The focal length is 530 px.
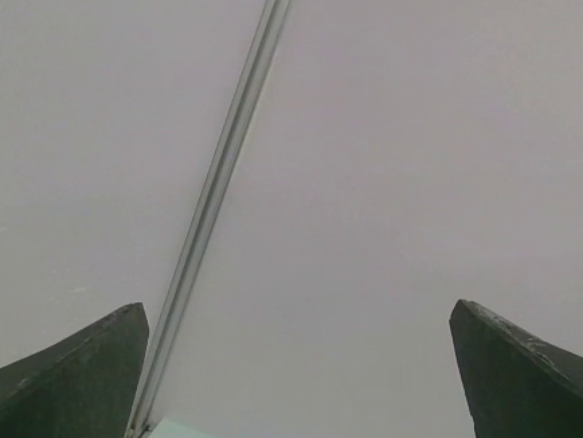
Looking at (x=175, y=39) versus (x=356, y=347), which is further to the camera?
(x=356, y=347)

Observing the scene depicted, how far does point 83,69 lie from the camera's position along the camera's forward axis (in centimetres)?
52.7

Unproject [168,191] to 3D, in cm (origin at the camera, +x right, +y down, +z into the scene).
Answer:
(-17.4, -3.8, 75.4)

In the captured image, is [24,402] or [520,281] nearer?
[24,402]

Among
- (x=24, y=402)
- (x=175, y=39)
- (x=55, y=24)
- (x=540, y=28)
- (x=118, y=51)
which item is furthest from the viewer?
(x=540, y=28)

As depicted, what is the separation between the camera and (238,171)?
2.845 ft

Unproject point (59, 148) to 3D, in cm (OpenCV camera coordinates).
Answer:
(-22.2, -6.7, 51.2)

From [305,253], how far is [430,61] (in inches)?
14.05

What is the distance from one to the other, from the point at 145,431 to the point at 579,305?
0.767 m

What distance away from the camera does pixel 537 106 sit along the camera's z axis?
2.565 ft

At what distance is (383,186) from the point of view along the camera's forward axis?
0.832 m

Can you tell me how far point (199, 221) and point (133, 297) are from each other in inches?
7.41

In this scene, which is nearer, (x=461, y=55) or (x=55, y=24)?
(x=55, y=24)

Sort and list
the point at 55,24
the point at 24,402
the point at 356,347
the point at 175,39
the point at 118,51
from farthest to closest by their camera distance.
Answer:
1. the point at 356,347
2. the point at 175,39
3. the point at 118,51
4. the point at 55,24
5. the point at 24,402

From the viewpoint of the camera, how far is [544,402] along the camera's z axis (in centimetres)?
9.0

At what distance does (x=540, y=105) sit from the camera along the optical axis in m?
0.781

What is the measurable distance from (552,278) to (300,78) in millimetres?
506

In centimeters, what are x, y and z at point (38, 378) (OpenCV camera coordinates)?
(-4.4, 2.8, 9.1)

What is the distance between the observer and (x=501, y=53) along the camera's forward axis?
0.781 metres

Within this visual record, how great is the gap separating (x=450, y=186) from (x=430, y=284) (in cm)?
16.0

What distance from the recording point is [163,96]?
67.4 cm

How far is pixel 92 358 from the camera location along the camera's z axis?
0.359 feet

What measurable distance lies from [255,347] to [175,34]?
20.18 inches
